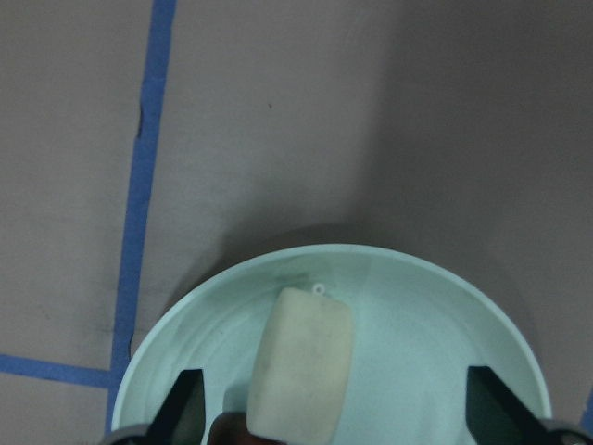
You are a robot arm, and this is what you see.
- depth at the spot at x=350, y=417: 0.218 m
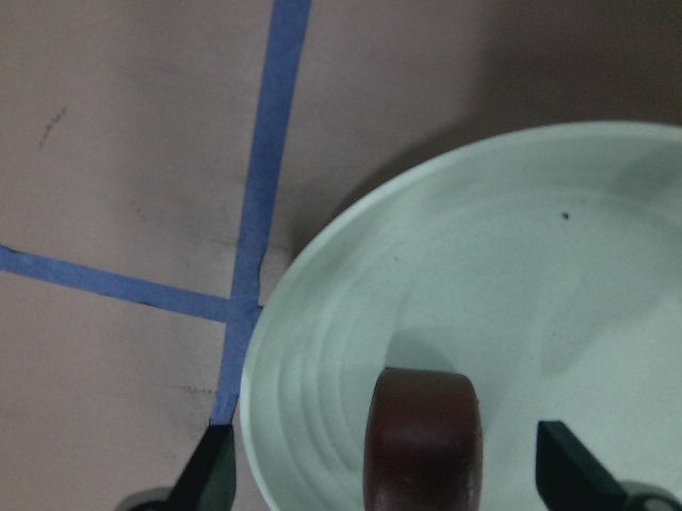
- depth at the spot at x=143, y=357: 0.191 m
